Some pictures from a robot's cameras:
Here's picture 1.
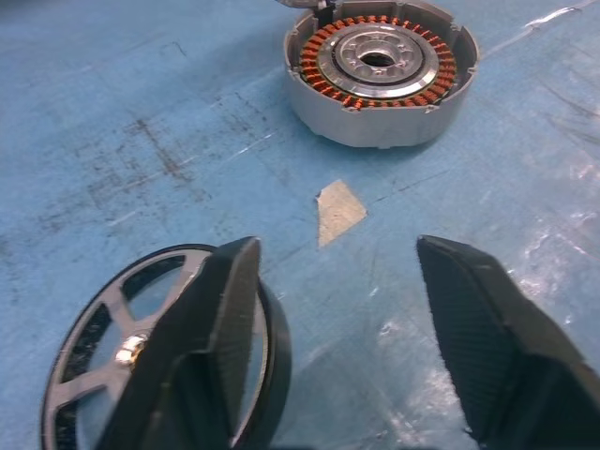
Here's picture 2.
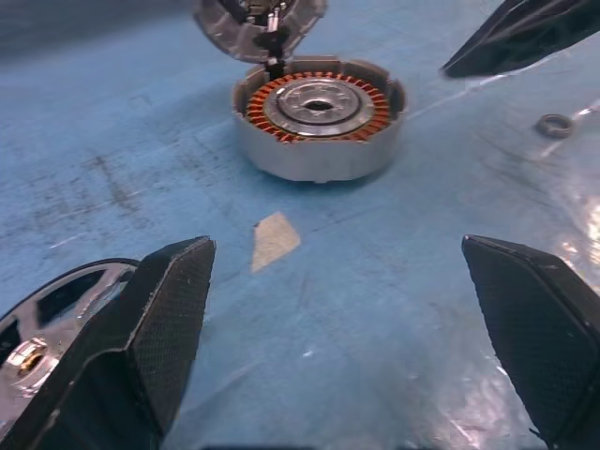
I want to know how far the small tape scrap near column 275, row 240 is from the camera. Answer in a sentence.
I'd say 17.3 cm.
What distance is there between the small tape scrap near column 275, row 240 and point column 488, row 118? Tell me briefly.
~16.8 cm
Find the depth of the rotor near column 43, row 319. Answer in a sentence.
I'd estimate 12.5 cm.
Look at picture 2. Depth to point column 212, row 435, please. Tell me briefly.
Around 11.9 cm.
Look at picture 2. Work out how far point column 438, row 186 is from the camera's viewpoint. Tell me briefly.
Estimated at 19.7 cm.
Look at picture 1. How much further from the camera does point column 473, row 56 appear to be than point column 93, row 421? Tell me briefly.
4.7 cm.
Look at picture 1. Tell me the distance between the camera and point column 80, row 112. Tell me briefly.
Somewhere near 20.9 cm.
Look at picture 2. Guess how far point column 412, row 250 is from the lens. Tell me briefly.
Roughly 16.8 cm from the viewpoint.
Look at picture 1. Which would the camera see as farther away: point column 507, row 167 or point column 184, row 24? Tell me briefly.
point column 184, row 24
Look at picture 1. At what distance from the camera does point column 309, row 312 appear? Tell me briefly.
About 14.6 cm from the camera.
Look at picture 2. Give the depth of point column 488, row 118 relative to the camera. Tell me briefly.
About 23.8 cm from the camera.
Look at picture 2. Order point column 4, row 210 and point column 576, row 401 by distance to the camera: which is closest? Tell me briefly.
point column 576, row 401
